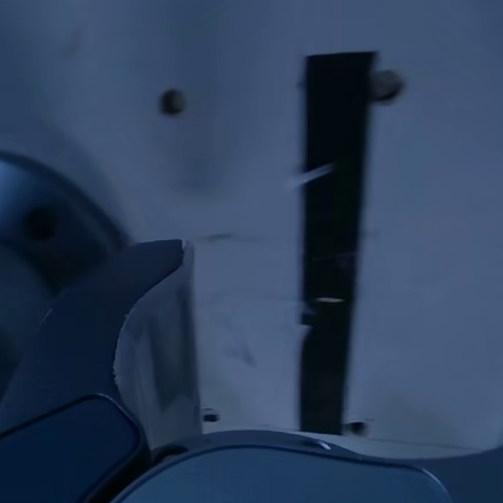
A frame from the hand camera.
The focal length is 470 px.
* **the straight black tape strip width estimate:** 0.019 m.
